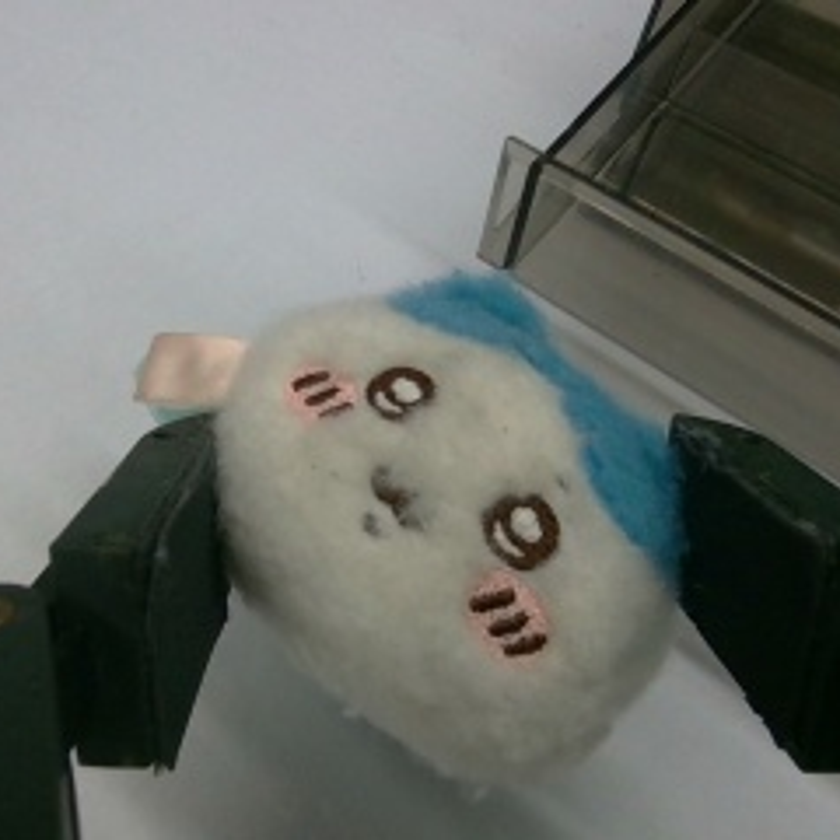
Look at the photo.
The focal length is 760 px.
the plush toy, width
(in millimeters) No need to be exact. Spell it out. forty-two millimetres
